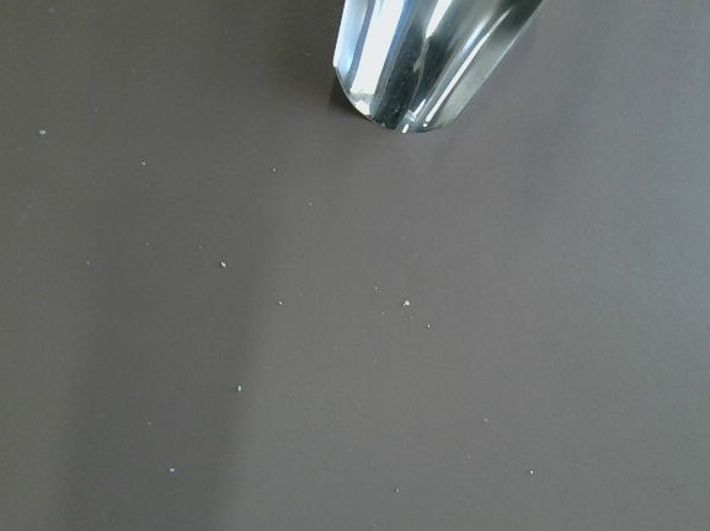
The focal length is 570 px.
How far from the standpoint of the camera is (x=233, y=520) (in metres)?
0.321

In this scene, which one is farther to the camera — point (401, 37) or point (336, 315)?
point (336, 315)

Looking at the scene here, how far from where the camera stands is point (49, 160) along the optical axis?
0.998ft

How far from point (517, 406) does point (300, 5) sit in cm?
24.8

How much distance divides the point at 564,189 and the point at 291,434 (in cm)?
20.2

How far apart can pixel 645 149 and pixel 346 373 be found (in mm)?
205

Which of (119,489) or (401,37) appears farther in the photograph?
(119,489)

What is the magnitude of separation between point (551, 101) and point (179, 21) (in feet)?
0.666

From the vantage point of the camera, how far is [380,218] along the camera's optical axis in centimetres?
30.9

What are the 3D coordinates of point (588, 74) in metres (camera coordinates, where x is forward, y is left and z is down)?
(0.305, -0.126, -0.104)

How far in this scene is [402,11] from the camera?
28.0 centimetres

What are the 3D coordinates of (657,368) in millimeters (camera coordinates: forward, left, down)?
(318, -170, 58)

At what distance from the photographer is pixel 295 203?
308 millimetres

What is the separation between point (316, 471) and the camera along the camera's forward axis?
31.9 centimetres

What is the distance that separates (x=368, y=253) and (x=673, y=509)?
0.230m

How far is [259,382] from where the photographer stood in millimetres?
315

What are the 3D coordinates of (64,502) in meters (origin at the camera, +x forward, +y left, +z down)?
(0.318, 0.161, 0.131)

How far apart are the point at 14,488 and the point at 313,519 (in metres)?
0.166

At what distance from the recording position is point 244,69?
0.302 meters

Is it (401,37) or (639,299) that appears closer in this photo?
(401,37)

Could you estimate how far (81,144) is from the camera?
30.4 centimetres
